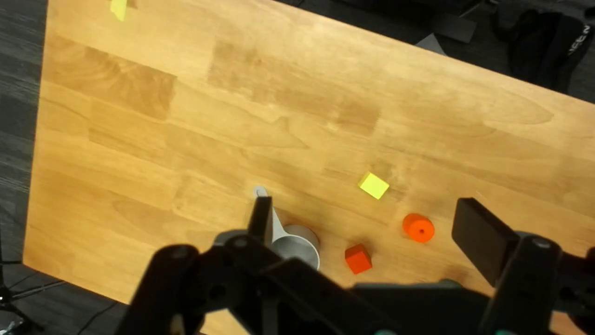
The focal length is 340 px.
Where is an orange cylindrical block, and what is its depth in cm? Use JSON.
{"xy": [418, 227], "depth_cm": 49.8}
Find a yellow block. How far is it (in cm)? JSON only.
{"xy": [373, 184], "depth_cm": 50.5}
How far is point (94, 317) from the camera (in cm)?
161.7
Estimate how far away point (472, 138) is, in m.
0.497
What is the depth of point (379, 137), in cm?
51.6
